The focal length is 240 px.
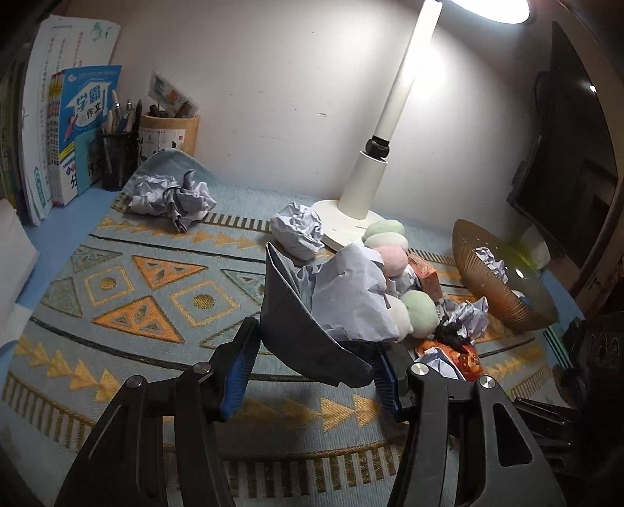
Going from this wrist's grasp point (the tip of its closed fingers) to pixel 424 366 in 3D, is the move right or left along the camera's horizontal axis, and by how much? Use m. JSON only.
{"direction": "right", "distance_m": 0.042}

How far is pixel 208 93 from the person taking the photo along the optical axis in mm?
285

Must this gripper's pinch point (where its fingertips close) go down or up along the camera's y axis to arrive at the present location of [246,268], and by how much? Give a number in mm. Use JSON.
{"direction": "up", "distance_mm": 26}

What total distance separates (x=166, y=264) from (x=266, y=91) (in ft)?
0.96

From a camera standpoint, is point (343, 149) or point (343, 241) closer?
point (343, 241)

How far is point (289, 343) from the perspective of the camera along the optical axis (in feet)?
0.30

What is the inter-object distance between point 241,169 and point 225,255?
0.19 metres

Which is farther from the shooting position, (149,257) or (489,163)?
(489,163)

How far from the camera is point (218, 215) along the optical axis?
0.30 meters

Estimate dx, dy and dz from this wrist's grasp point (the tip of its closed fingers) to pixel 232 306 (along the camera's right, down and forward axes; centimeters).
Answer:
(-6.5, 0.5, 6.5)

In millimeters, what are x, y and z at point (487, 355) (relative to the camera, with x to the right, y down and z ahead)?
(226, 120, 224)

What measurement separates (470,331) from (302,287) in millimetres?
219

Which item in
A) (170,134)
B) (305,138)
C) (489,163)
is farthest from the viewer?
(489,163)

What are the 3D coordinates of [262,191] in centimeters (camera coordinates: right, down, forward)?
(-7.8, -11.7, 38.8)

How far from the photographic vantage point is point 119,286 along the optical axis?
166 mm

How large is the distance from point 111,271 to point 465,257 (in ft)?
1.43

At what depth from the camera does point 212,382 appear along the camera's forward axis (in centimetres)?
6.9

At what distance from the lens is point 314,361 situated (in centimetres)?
8.9

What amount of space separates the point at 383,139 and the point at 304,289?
0.30 metres

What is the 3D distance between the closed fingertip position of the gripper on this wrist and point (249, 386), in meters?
0.07

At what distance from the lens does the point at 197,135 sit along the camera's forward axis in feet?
1.05

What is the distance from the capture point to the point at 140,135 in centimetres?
23.9

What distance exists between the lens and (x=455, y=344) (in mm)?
189

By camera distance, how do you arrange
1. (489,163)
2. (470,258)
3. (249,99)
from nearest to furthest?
(470,258) < (249,99) < (489,163)

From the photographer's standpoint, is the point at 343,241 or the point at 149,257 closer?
the point at 149,257

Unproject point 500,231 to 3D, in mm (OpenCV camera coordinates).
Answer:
(541, -83, 516)

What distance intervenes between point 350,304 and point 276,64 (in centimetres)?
37.3
